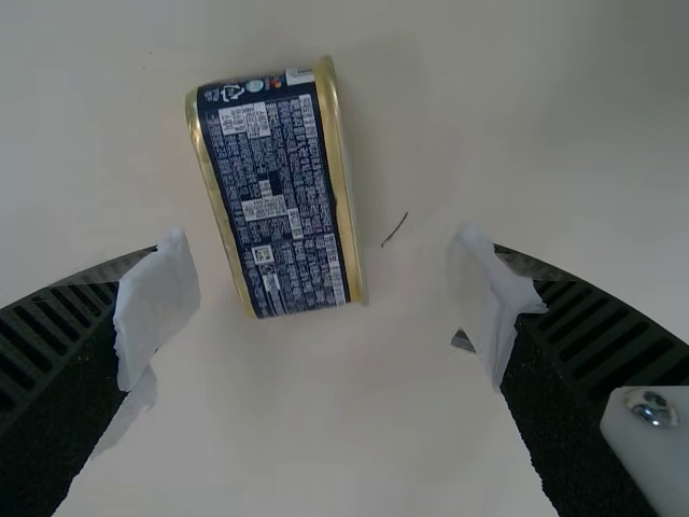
The point at x=247, y=196 vs the point at x=165, y=378: is the first one farther from the camera? Write 1 for yes and 0 for no. 0
Give the depth of the point at x=191, y=103 relative to the camera. In centimetres, please. Roughly is fine. Spell it out. fourteen centimetres
What's the range from the camera to the can at x=279, y=195 (centimetres)? Roughly is fine. Spell it out. fifteen centimetres
From the camera's point of view, is the point at x=40, y=122 more than 7 centimetres away? Write 1 for yes and 0 for no. 1
Work out how far the point at x=448, y=16 is from the camera's viewpoint. In centimetres, please. Roughly is fine. Spell it out. eighteen centimetres
Not the pixel distance, the real one: how far is the point at x=448, y=16 from the can at x=279, y=195 (centimetres)? Roughly is fine. Spell it out. eleven centimetres
What is the depth value of the point at x=669, y=103 (centimetres)? Roughly is fine. Spell it out. twenty-one centimetres
Please estimate how far the point at x=169, y=222 lies from the point at x=40, y=122. In centimetres, please. Roughly is fine. Spell it out. six centimetres
